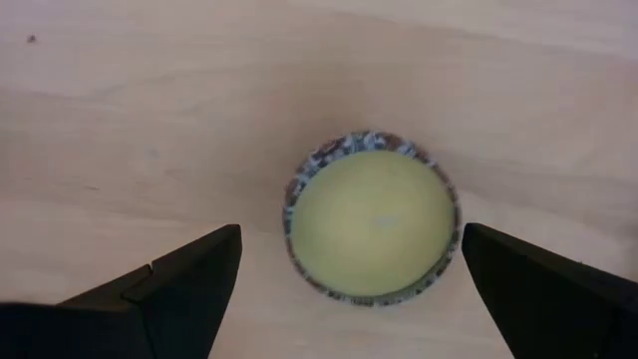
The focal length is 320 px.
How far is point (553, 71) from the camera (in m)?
0.132
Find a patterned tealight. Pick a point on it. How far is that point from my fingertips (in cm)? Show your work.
Where the fingertips would meet: pixel (351, 236), depth: about 10.9 cm
Patterned tealight: pixel (372, 213), depth: about 11.1 cm
Forward = object depth - fingertip depth = 11.1 - 10.9 = 0.2 cm
Right of the fingertips: about 0.7 cm
Down from the fingertips: about -0.7 cm
Straight-line distance = sqrt(forward^2 + right^2 + down^2) = sqrt(0.2^2 + 0.7^2 + (-0.7)^2) = 1.0 cm
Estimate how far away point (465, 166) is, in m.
0.142
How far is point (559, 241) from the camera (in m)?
0.152
